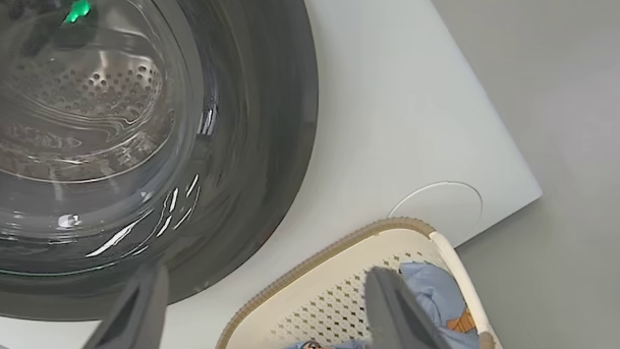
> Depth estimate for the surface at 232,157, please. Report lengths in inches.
16.7 in.
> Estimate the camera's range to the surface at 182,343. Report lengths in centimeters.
60.2 cm.
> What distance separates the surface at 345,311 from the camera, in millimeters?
587 mm.
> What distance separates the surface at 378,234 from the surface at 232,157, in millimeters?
188 mm.
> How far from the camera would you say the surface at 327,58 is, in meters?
0.428 m.
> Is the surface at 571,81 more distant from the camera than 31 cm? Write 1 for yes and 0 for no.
1
